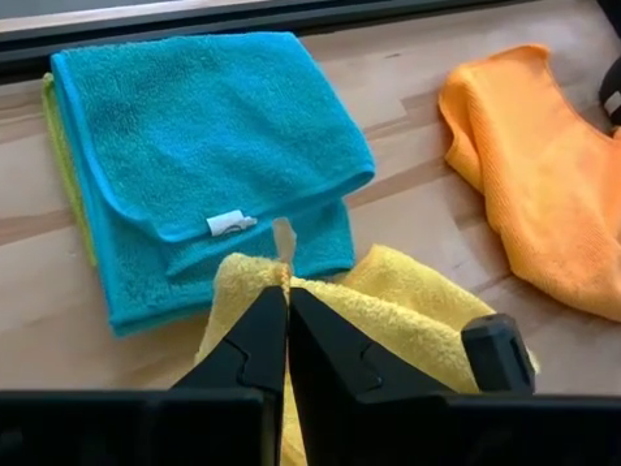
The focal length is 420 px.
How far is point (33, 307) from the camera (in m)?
0.220
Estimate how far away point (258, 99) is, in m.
0.250
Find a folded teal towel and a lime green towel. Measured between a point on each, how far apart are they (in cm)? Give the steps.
Folded teal towel: at (206, 152), depth ~ 23.4 cm
Lime green towel: at (64, 152), depth ~ 24.0 cm
Difference across the image ~ 8.2 cm
Depth difference = 24.0 - 23.4 = 0.6 cm
Total distance = sqrt(difference across the image**2 + depth difference**2) = sqrt(8.2**2 + 0.6**2) = 8.2 cm
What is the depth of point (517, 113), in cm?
36.0
